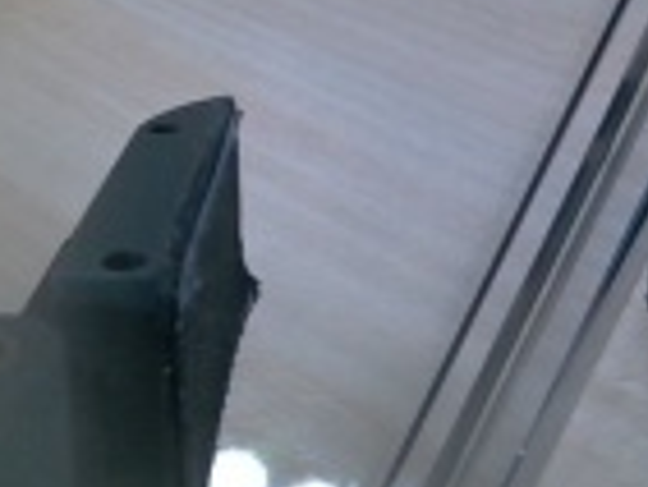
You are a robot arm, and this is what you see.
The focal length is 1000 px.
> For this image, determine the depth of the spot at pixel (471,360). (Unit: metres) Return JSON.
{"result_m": 0.124}
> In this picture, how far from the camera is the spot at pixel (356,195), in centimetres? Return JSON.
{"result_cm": 13.7}
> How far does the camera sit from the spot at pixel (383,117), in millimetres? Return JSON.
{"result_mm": 139}
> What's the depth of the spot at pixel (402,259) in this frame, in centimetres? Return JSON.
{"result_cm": 13.2}
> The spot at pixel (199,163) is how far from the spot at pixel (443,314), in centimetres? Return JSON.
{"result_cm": 4.9}
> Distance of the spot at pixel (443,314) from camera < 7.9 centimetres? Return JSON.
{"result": false}
